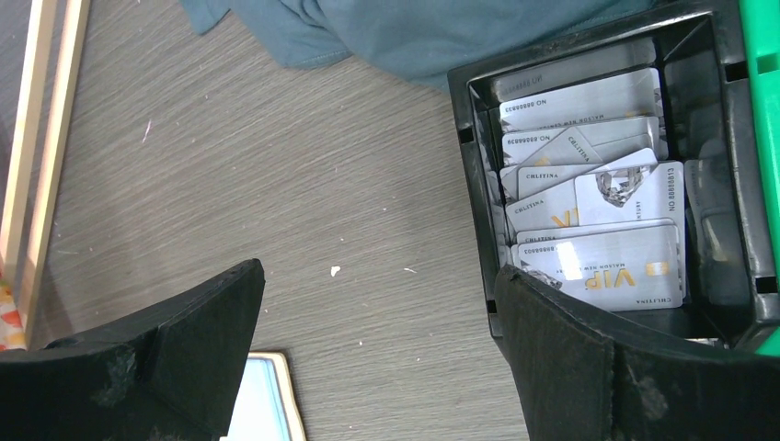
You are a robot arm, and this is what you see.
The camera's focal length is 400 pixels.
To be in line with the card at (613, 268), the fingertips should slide 140 mm to the right.
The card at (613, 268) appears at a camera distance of 238 mm.
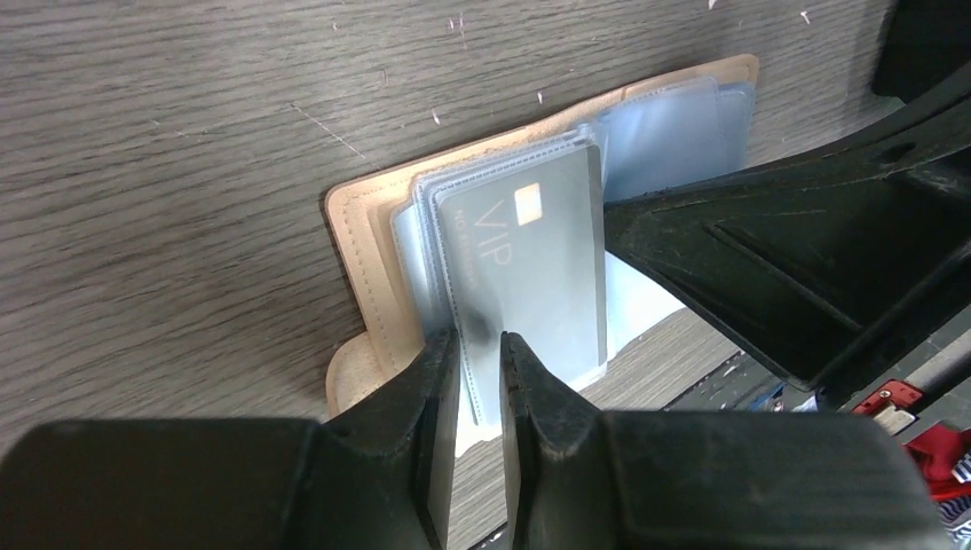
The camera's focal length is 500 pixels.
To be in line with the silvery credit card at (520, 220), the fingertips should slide 13 mm to the right.
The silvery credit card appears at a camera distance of 143 mm.
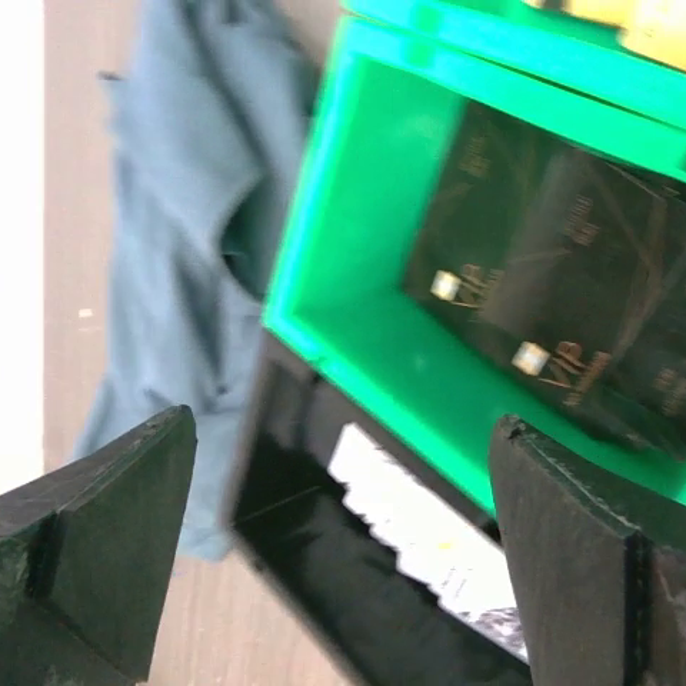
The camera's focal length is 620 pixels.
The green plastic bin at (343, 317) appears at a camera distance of 257 mm.
